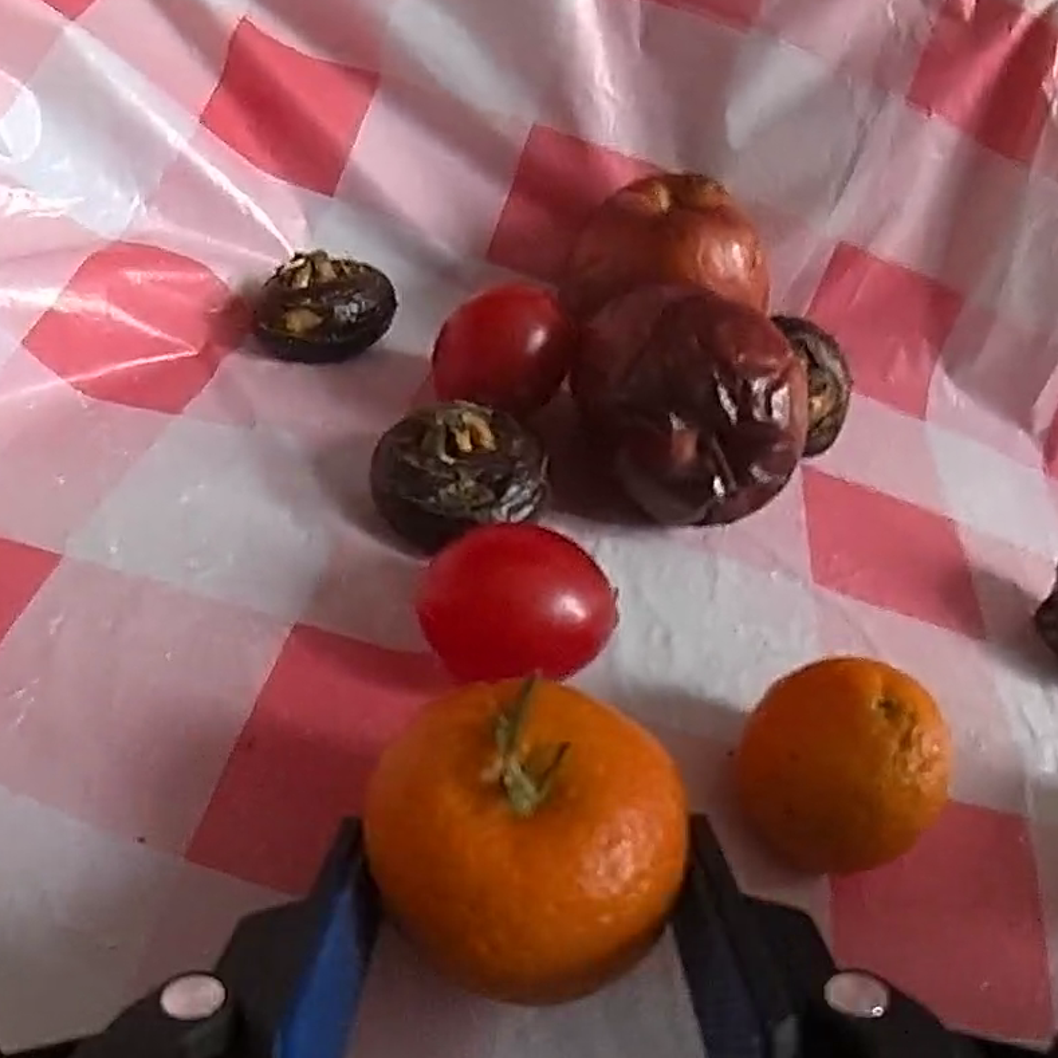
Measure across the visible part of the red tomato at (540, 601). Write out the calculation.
Physical span ≈ 3.8 cm
Edge pixels: (414, 605), (617, 599)
Apparent span = √((617 − 414)² + (605 − 599)²) = 203 px
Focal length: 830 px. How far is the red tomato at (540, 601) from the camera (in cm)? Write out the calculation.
Distance = focal length × physical span ÷ apparent span = 830 × 3.8 ÷ 203 = 15.5 cm
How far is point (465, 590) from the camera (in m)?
0.149
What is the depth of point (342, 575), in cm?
17.6
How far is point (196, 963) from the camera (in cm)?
11.6
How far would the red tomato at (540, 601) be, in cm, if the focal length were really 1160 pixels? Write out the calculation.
Distance = focal length × physical span ÷ apparent span = 1160 × 3.8 ÷ 203 = 21.7 cm
